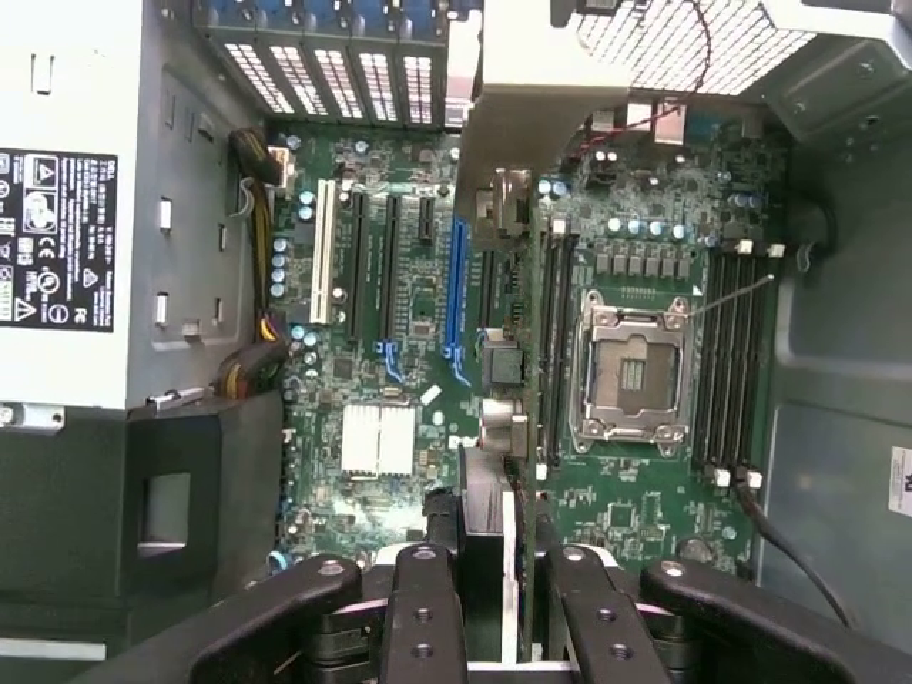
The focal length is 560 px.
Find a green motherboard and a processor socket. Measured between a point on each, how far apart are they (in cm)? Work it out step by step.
Green motherboard: pixel (647, 207), depth ≈ 35.4 cm
Processor socket: pixel (631, 364), depth ≈ 35.5 cm
Offset in the image plane ≈ 10.0 cm
Depth offset = 35.5 − 35.4 = 0.1 cm
Total distance = √(offset in the image plane² + depth offset²) = √(10.0² + 0.1²) = 10.0 cm
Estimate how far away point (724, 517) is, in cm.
36.4
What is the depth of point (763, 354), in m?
0.359
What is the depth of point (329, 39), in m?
0.240
